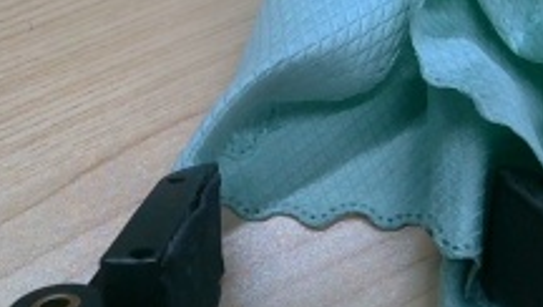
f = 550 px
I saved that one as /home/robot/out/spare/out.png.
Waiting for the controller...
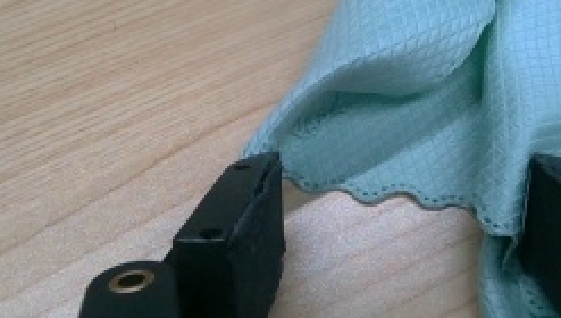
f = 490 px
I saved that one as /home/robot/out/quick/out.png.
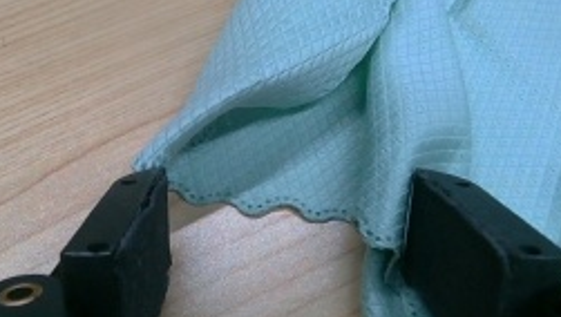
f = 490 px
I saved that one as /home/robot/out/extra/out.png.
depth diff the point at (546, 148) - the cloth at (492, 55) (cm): -2.2
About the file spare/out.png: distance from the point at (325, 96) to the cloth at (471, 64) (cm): 2.6
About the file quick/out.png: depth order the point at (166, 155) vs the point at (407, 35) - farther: point at (166, 155)
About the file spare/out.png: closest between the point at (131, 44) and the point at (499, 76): point at (499, 76)
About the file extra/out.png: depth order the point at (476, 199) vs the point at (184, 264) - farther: point at (184, 264)
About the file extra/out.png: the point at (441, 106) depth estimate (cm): 10.2
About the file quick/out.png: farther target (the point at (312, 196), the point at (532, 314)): point at (312, 196)
